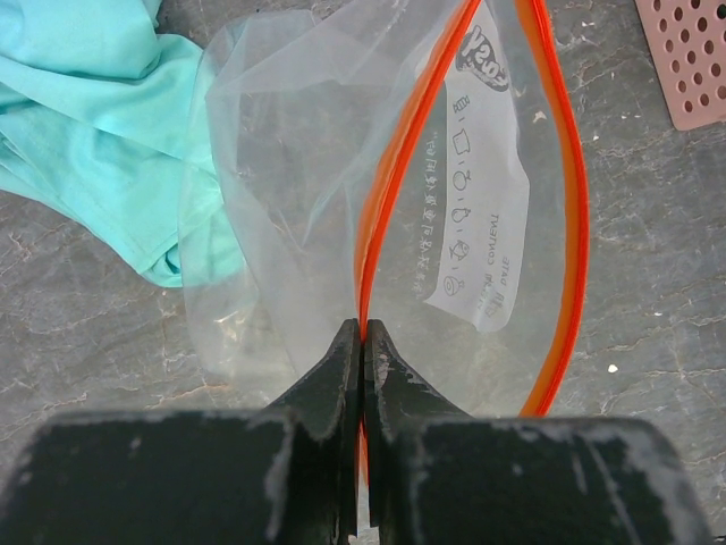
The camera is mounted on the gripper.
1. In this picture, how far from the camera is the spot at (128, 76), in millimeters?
The camera is 287 mm from the spot at (128, 76).
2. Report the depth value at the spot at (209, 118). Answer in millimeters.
It's 309 mm away.
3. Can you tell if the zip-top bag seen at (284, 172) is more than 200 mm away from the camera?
Yes
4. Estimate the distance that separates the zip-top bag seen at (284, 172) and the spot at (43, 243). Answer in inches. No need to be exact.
It's about 7 in.
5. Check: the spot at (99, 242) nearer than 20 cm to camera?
No
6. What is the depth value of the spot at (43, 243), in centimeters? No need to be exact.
Approximately 33 cm.
